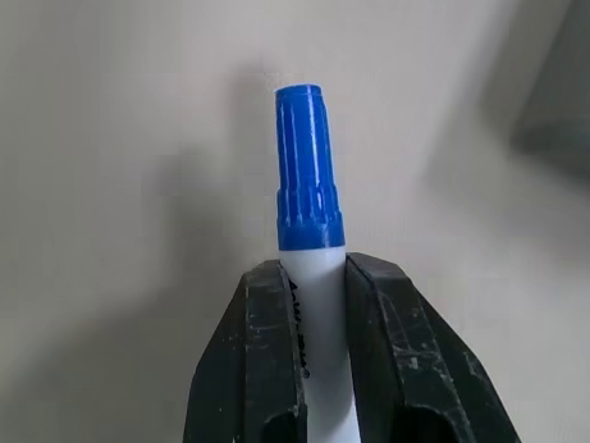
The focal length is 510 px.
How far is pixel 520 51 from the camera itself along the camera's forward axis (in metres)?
0.128

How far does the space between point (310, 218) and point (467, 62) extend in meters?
0.065

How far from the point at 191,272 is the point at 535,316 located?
0.083 m

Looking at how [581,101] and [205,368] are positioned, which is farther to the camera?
[581,101]

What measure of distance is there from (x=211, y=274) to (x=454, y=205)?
61 millimetres

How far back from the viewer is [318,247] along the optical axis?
0.311ft

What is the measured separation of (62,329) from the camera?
0.378 feet

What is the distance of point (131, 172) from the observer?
121 mm

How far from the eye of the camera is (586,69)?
0.117 meters

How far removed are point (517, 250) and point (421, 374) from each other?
0.070 metres

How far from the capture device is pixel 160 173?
0.121 meters

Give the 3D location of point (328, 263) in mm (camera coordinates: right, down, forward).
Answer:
(6, 8, 95)

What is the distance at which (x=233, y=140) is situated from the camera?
12.3 centimetres

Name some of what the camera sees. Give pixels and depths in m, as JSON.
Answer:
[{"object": "blue-capped marker", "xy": [310, 179], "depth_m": 0.096}]

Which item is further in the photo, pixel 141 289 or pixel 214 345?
pixel 141 289

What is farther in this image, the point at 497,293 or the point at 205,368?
the point at 497,293

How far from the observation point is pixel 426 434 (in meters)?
0.064

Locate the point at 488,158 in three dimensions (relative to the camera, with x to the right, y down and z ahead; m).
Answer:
(0.047, -0.015, 0.126)
